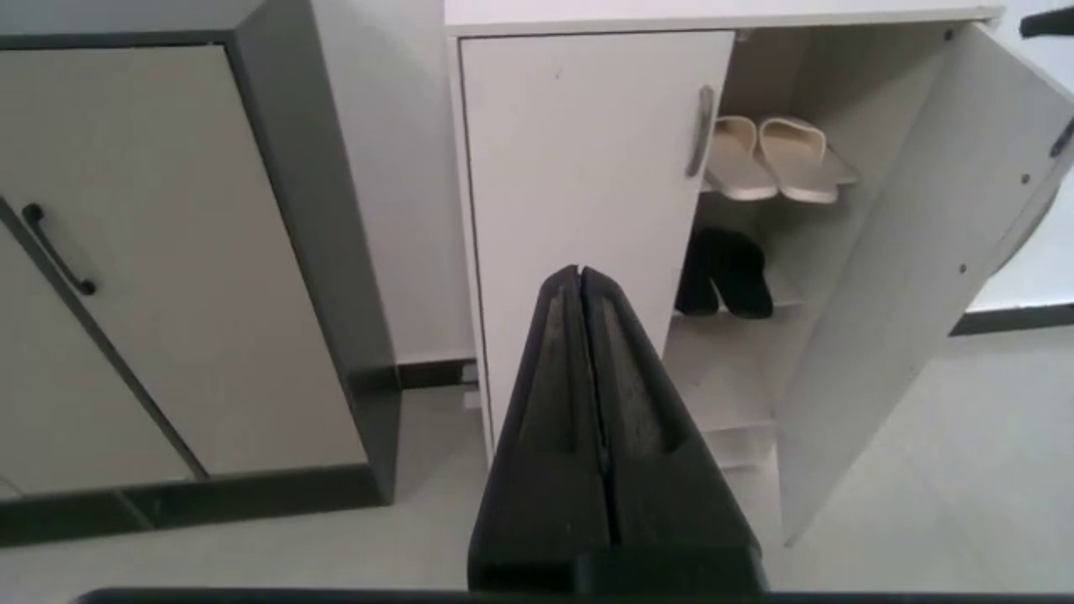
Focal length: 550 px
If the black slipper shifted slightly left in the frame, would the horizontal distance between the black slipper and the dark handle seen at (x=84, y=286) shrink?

yes

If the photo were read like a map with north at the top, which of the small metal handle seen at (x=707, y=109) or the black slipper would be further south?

the black slipper

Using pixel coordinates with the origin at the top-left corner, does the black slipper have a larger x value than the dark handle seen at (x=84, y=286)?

yes

